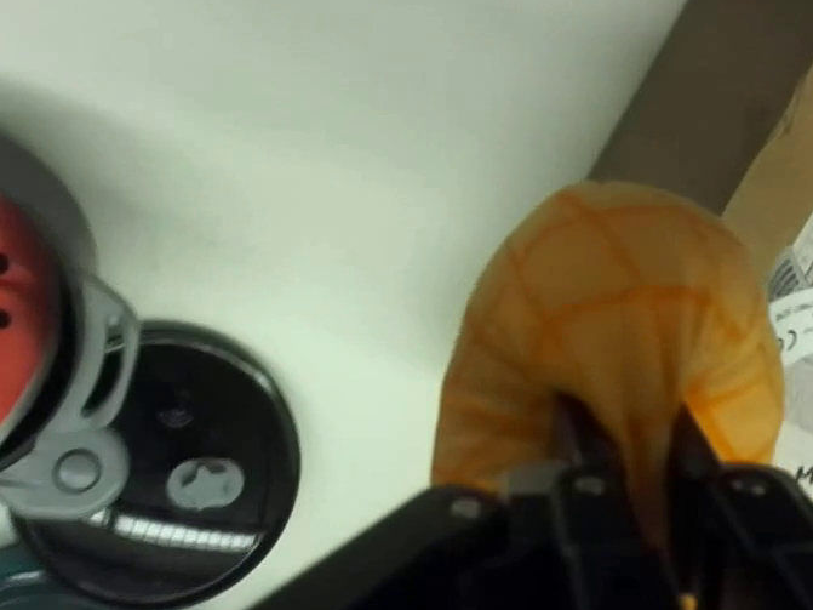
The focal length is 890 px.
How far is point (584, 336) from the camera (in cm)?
16.3
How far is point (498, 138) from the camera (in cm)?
39.3
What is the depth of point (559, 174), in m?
0.41
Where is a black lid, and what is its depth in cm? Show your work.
Position in the image: (169, 547)
Edges: (96, 597), (257, 362)
Span in pixels = √((257 − 96)² + (597 − 362)²) = 285 px
True span ≈ 12.0 cm
Depth = focal length × true span ÷ span in pixels = 890 × 12.0 ÷ 285 = 37.5 cm
